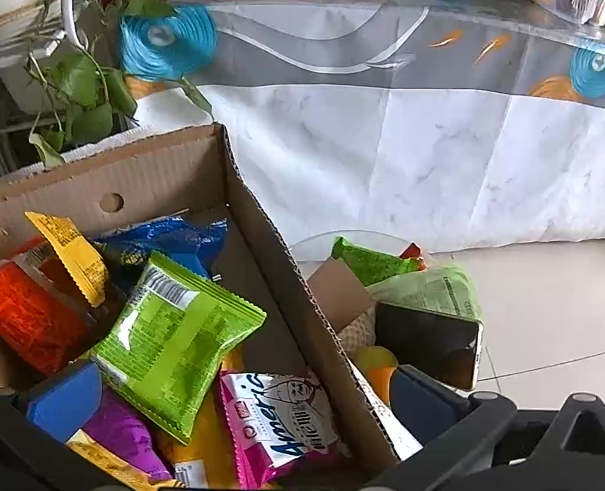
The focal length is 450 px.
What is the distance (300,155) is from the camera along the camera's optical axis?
1.877ft

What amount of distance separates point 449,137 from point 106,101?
0.431 m

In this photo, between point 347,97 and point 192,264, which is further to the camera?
point 347,97

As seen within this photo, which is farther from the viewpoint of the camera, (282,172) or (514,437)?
(282,172)

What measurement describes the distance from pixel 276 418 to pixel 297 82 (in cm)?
38.7

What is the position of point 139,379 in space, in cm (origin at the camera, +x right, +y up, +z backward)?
(-7.7, -6.5, -20.1)

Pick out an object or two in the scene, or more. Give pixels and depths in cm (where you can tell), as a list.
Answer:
- snack packs (177, 332): 21.7 cm
- clear table cover (471, 23)

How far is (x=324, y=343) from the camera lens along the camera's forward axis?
24.7 centimetres

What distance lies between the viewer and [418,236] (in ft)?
2.330

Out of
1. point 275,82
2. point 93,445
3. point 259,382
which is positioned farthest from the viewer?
point 275,82

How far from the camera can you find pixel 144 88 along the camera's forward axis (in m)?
0.459

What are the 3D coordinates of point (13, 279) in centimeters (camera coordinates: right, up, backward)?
(-17.6, -2.0, -23.6)

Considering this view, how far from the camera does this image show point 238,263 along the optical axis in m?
0.342

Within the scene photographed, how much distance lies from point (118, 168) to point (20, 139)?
533 millimetres

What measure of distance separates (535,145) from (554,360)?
33.7cm

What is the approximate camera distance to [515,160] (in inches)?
24.45

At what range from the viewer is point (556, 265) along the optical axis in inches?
30.12

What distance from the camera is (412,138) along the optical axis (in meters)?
0.574
